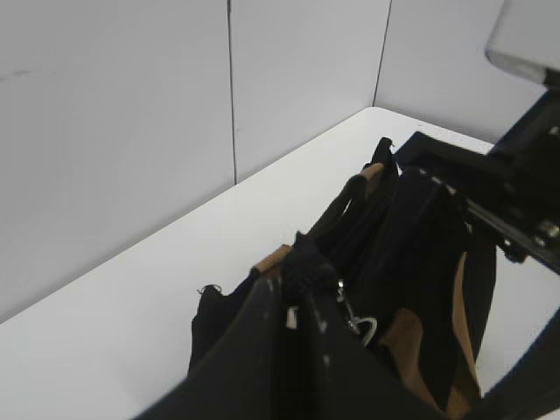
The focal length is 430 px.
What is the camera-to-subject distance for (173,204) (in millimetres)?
558

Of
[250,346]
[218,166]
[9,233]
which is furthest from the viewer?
[218,166]

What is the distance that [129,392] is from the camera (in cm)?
37.0

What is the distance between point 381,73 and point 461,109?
0.577ft

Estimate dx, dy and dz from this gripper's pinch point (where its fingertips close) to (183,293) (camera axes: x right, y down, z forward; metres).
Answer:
(-0.108, 0.069, 0.337)

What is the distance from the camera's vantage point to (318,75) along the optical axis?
2.300ft

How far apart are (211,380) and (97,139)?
41.2 centimetres

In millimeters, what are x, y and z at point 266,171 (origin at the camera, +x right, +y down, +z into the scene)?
(-25, -41, 648)

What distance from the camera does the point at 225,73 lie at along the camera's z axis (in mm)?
539

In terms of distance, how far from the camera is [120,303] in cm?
44.3

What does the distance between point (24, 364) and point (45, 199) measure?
5.93 inches

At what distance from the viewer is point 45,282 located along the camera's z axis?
1.478 feet

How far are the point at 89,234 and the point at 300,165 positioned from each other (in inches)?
12.55

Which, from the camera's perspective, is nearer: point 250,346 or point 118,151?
point 250,346

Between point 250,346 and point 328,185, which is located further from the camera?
point 328,185

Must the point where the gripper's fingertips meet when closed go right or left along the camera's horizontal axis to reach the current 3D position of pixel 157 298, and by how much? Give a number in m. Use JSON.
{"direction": "left", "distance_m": 0.132}

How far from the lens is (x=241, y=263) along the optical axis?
493 millimetres

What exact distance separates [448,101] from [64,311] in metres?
0.731

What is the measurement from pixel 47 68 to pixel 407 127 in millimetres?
584

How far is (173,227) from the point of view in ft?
1.779

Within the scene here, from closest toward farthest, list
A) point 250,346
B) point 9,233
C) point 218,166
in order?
1. point 250,346
2. point 9,233
3. point 218,166

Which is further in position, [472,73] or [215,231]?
[472,73]

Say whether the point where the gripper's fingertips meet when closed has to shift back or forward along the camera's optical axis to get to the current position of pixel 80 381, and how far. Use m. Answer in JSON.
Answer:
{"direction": "forward", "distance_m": 0.255}

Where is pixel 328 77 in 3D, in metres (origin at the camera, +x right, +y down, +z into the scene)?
(0.078, -0.204, 0.726)

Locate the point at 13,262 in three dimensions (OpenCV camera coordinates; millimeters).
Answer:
(-260, 62, 419)

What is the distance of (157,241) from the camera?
0.519 metres

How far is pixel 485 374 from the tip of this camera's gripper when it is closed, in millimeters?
347
